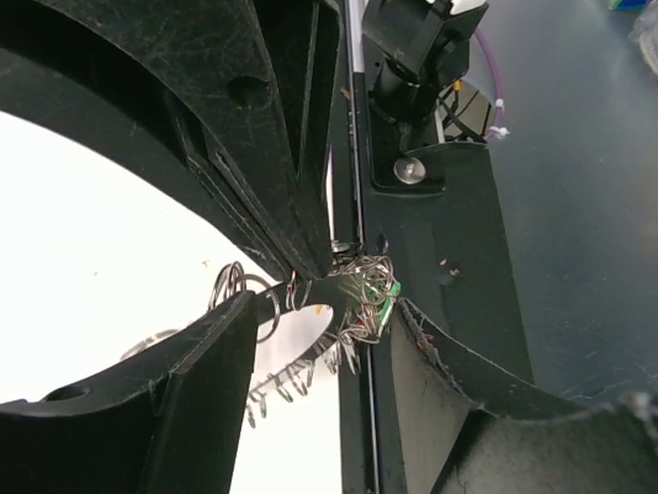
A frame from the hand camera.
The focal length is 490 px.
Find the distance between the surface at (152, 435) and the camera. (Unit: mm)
71 mm
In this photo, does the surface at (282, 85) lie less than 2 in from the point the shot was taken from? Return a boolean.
False
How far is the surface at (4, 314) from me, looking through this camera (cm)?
36.3 cm
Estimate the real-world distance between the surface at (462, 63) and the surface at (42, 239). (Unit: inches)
14.7 in
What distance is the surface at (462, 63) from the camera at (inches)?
15.8 in
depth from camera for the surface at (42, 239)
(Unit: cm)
39.1 cm
